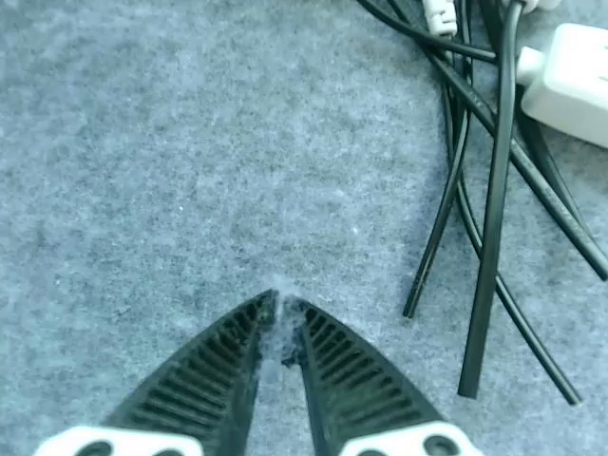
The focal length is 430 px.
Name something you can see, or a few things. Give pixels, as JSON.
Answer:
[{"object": "crossed black cords", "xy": [494, 190]}]

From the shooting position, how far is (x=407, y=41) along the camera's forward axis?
0.161m

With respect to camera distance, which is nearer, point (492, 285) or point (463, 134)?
point (492, 285)

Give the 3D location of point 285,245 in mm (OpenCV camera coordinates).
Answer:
(-10, 6, 148)

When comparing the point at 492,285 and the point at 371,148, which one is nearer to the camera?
the point at 492,285

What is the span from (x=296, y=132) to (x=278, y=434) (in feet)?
0.336

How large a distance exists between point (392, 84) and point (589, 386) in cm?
12.3

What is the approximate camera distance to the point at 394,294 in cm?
14.6

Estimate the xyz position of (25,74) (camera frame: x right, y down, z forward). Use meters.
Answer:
(-0.108, -0.057, 0.159)

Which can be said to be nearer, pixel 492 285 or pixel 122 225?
pixel 492 285

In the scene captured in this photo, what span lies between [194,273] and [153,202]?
29 mm

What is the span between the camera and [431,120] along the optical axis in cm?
15.6

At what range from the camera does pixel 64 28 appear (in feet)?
0.532

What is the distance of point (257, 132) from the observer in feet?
0.508

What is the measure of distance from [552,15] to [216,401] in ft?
0.581

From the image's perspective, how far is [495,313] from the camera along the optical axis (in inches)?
5.69

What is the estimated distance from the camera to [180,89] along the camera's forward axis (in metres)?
0.158

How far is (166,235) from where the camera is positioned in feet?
0.488
